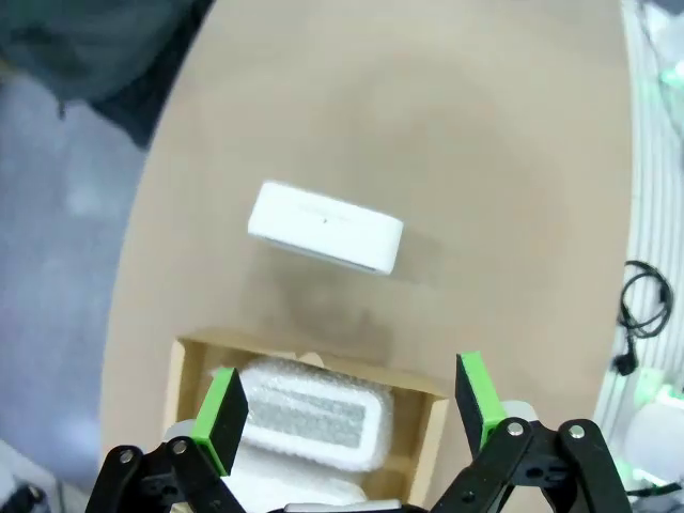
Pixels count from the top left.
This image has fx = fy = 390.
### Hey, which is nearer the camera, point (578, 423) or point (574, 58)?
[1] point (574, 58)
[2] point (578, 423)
2

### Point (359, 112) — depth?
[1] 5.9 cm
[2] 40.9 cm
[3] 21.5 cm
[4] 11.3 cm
2

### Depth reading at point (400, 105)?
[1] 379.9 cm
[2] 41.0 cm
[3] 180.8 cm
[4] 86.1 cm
2

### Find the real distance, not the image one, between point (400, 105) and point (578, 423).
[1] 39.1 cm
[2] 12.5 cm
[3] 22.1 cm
1

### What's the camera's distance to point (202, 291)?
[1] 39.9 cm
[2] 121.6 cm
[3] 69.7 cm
1

